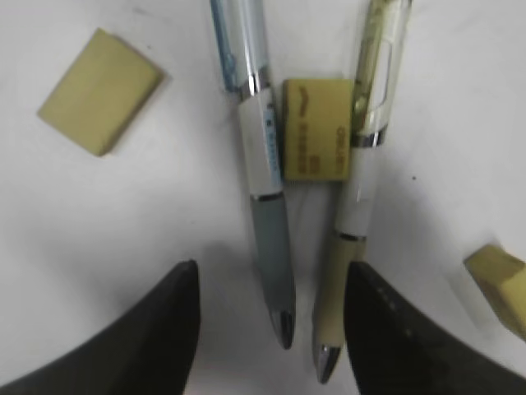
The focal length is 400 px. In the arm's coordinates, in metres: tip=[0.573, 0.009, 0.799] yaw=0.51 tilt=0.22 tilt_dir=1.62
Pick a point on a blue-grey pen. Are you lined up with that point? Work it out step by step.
Blue-grey pen: pixel (263, 182)
Where the gripper would land: (265, 272)
Gap right in the image ≈ -0.002 m
Gap up in the image ≈ 0.032 m
Image right, in the arm's axes = (cos(yaw), sin(yaw)) = (cos(0.51), sin(0.51)) = (0.873, 0.488)
Image up, in the arm's axes = (-sin(yaw), cos(yaw)) = (-0.488, 0.873)
Move = gap right · image right + gap up · image up = -0.002 · (0.873, 0.488) + 0.032 · (-0.488, 0.873) = (-0.017, 0.027) m
Target = tip + move = (0.573, 0.009) + (-0.017, 0.027) = (0.556, 0.036) m
Distance to move = √((-0.017)² + 0.027²) = 0.032 m
Lined up (within 0.02 m)? 0.032 ≥ 0.02, so no
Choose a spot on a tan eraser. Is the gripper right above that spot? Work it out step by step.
Tan eraser: pixel (316, 127)
Where the gripper would land: (265, 272)
Gap right in the image ≈ 0.017 m
Gap up in the image ≈ 0.050 m
Image right, in the arm's axes = (cos(yaw), sin(yaw)) = (cos(0.51), sin(0.51)) = (0.873, 0.488)
Image up, in the arm's axes = (-sin(yaw), cos(yaw)) = (-0.488, 0.873)
Move = gap right · image right + gap up · image up = 0.017 · (0.873, 0.488) + 0.050 · (-0.488, 0.873) = (-0.010, 0.052) m
Target = tip + move = (0.573, 0.009) + (-0.010, 0.052) = (0.563, 0.061) m
Distance to move = √((-0.010)² + 0.052²) = 0.053 m
Lined up (within 0.02 m)? 0.053 ≥ 0.02, so no
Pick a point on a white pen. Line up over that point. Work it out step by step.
White pen: pixel (359, 198)
Where the gripper would land: (265, 272)
Gap right in the image ≈ 0.033 m
Gap up in the image ≈ 0.025 m
Image right, in the arm's axes = (cos(yaw), sin(yaw)) = (cos(0.51), sin(0.51)) = (0.873, 0.488)
Image up, in the arm's axes = (-sin(yaw), cos(yaw)) = (-0.488, 0.873)
Move = gap right · image right + gap up · image up = 0.033 · (0.873, 0.488) + 0.025 · (-0.488, 0.873) = (0.017, 0.038) m
Target = tip + move = (0.573, 0.009) + (0.017, 0.038) = (0.590, 0.047) m
Distance to move = √(0.017² + 0.038²) = 0.042 m
Lined up before moving (within 0.02 m)? 0.042 ≥ 0.02, so no
